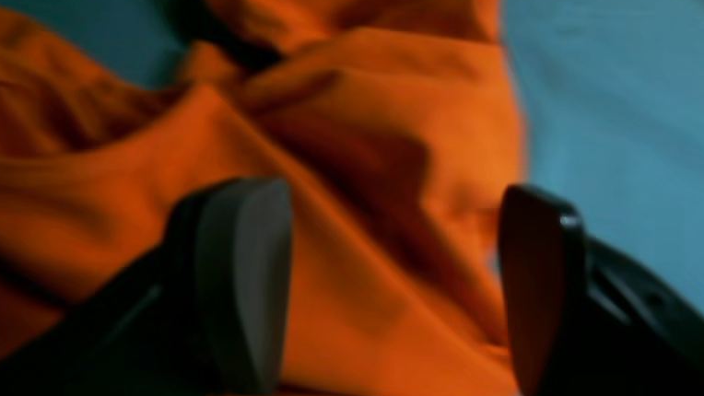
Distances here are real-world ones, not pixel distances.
The point at (113, 19) and the point at (303, 253) are 0.151m apart.
The estimated depth of the point at (175, 172) from the camera is 0.207m.
The straight-line distance between the point at (300, 163) and the point at (175, 172) is 0.050m.
Seen from the camera, the point at (303, 253) lies at a depth of 0.196m.
The point at (528, 312) has a depth from the camera of 0.088m.
